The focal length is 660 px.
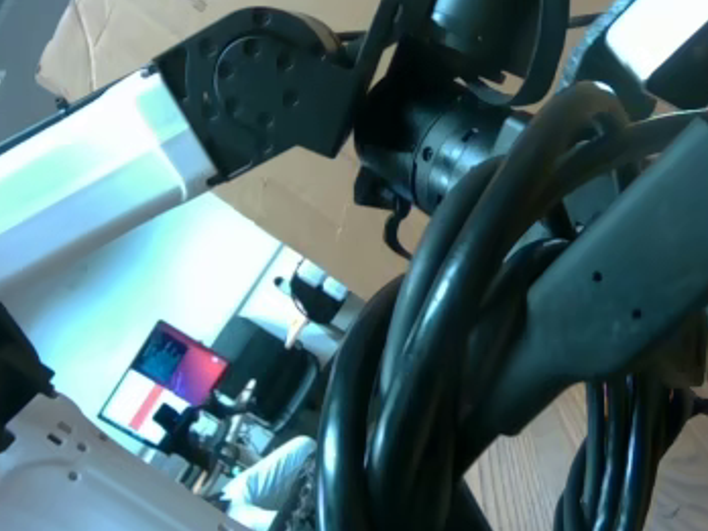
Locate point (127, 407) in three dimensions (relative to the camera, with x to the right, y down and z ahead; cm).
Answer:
(-102.9, 65.0, 313.1)

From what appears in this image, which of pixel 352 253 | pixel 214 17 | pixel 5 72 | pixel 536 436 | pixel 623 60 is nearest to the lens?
pixel 623 60

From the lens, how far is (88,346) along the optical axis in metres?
3.808

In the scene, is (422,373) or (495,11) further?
(495,11)

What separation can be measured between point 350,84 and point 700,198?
192 millimetres

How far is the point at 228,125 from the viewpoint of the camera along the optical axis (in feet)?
0.883

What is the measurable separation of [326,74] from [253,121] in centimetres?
3.5

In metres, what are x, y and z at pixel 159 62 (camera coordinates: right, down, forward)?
(-0.078, -0.082, 0.270)

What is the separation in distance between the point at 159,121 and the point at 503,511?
466 mm

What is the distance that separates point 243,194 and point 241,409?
2.356 metres

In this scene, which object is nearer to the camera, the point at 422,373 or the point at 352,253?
the point at 422,373

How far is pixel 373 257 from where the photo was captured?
36.36 inches

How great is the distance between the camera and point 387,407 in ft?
0.263

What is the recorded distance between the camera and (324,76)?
256mm

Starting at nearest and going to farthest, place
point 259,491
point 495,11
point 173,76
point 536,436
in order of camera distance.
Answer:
point 495,11 → point 173,76 → point 536,436 → point 259,491

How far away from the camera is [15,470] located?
0.347 meters

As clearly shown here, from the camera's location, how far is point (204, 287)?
3.735 meters

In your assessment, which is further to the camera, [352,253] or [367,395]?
[352,253]

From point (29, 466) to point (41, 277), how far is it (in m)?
0.103

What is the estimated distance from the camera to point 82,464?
362 mm

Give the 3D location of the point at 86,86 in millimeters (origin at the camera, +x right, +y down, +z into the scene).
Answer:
(-339, -229, 865)

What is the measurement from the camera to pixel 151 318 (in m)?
3.772

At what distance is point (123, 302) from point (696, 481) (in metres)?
3.677
